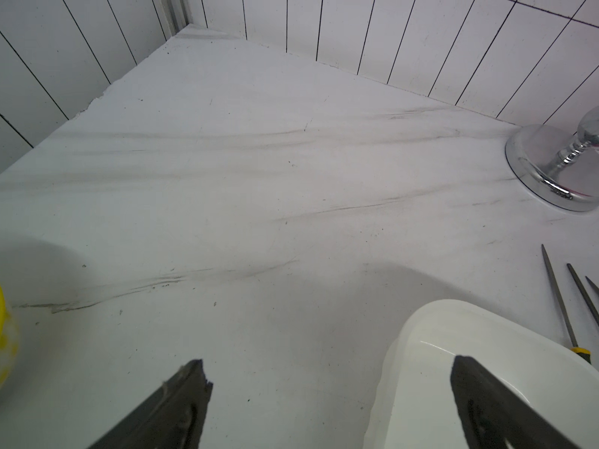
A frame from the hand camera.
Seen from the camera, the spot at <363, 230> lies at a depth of 27.1 centimetres.
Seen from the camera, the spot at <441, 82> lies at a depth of 43.3 centimetres.
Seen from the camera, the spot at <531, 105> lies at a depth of 39.9 centimetres.
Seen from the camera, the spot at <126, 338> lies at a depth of 20.7 centimetres.
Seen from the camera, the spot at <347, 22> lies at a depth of 41.8 centimetres.
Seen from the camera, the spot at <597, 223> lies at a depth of 30.5 centimetres.
